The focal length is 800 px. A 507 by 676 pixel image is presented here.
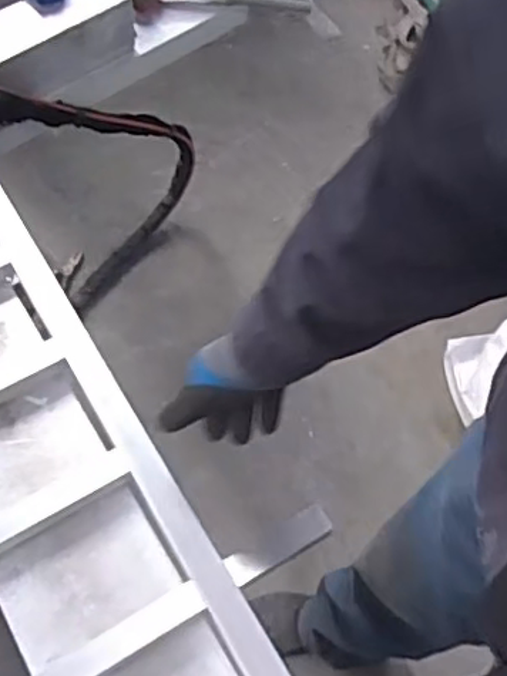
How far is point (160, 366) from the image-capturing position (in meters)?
1.541

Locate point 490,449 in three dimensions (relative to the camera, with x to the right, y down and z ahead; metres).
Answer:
(0.152, 0.071, 0.551)

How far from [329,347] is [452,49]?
0.230 metres

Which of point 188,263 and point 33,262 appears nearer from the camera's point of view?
point 33,262

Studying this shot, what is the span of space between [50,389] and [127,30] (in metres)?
0.705

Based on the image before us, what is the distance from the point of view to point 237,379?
60.9 centimetres

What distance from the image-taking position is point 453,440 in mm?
1499

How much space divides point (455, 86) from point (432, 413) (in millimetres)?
1119

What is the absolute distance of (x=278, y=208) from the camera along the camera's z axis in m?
1.636

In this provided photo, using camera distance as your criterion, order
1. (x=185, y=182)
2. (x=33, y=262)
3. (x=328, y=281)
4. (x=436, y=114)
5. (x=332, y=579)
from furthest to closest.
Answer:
1. (x=185, y=182)
2. (x=332, y=579)
3. (x=33, y=262)
4. (x=328, y=281)
5. (x=436, y=114)

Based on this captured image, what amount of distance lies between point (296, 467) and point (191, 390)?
835mm

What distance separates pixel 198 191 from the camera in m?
1.760

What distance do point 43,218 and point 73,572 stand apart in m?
1.103

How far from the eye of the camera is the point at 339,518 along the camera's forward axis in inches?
55.65

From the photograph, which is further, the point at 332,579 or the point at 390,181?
the point at 332,579

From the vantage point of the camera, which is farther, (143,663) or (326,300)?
(143,663)

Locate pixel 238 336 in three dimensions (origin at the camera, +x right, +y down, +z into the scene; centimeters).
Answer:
(-1.2, -0.2, 58.9)

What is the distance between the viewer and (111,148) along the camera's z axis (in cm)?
174.2

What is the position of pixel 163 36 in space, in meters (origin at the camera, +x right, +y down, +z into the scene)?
(-0.149, -0.501, 1.279)

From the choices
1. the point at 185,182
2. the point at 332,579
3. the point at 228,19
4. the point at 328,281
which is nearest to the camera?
the point at 328,281

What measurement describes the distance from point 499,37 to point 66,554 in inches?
21.40

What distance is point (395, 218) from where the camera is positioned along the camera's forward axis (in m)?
0.497

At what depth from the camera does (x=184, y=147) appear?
156.1 cm
